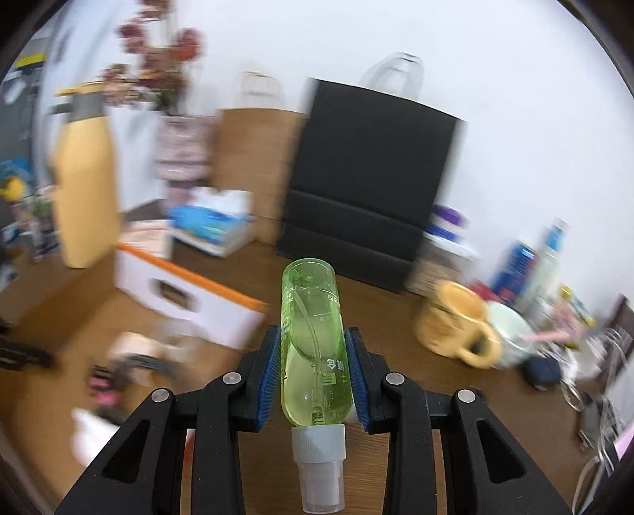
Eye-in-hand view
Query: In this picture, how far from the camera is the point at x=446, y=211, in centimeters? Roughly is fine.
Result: 36 centimeters.
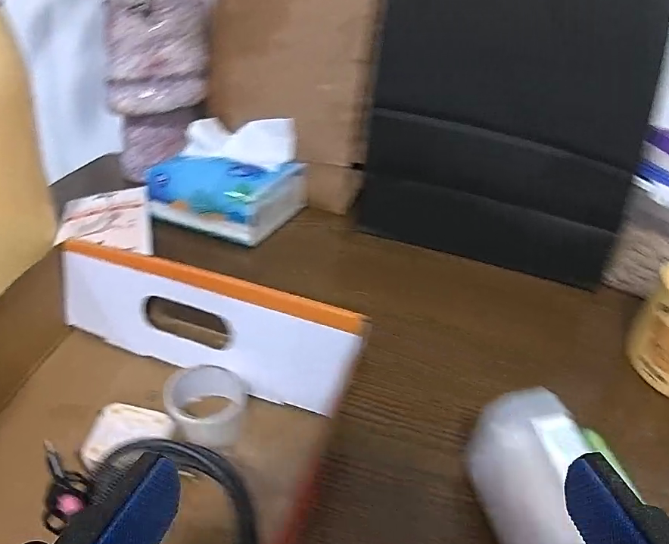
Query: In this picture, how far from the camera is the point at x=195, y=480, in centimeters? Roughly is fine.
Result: 22 centimeters.
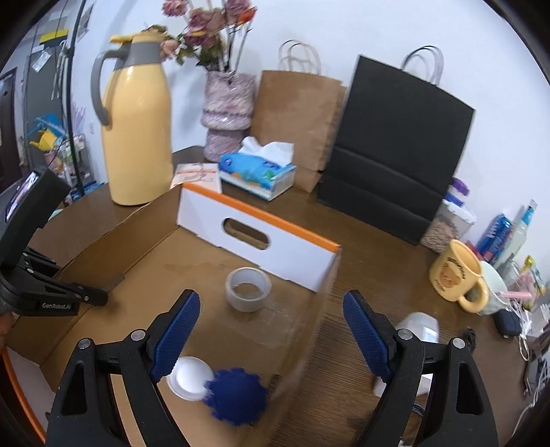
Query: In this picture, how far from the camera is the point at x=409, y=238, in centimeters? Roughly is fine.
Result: 38 centimeters.
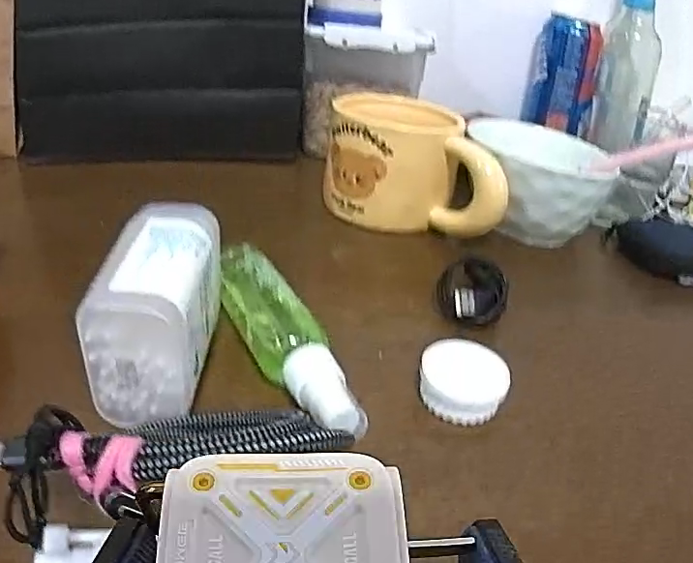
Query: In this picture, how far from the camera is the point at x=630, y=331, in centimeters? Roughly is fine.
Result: 33 centimeters.
